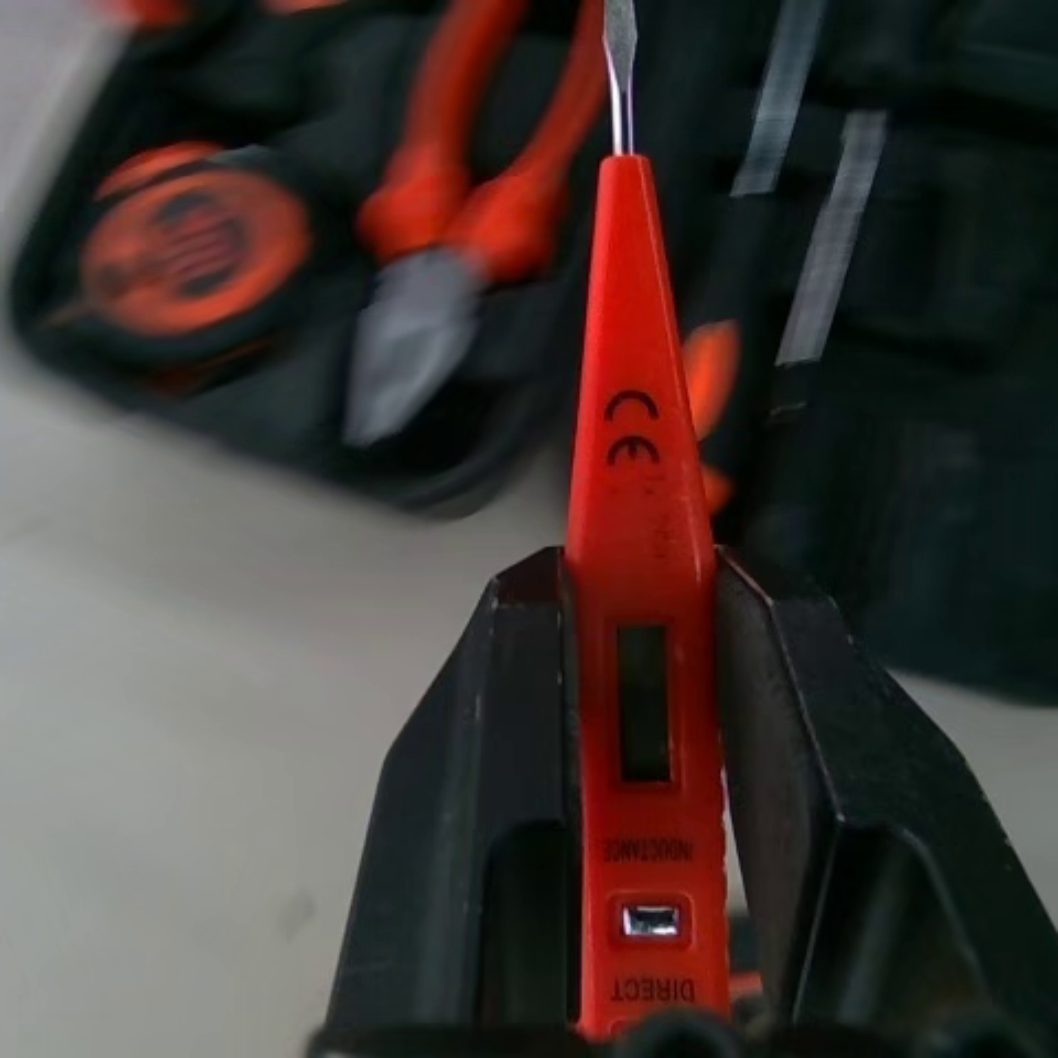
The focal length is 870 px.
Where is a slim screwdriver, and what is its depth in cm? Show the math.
Location: (631, 532)
Endpoints: (570, 520), (707, 515)
Span in the image = sqrt((707 - 570)**2 + (520 - 515)**2) = 137 px
Real span ~ 1.4 cm
Distance = focal length * real span / span in the image = 870 * 1.4 / 137 = 8.9 cm
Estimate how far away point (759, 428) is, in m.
0.197
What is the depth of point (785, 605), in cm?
8.0
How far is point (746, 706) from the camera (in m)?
0.079
